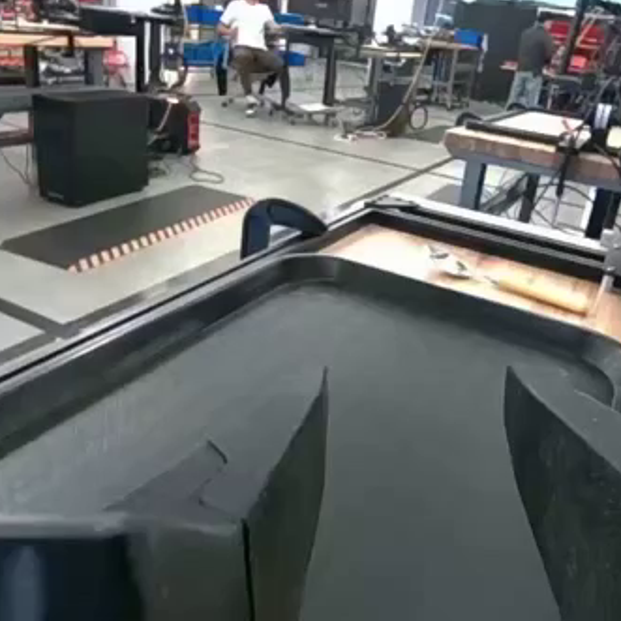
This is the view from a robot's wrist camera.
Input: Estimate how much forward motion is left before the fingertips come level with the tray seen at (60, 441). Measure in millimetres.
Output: 202
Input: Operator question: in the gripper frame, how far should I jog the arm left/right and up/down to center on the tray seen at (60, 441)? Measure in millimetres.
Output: left: 190, down: 148
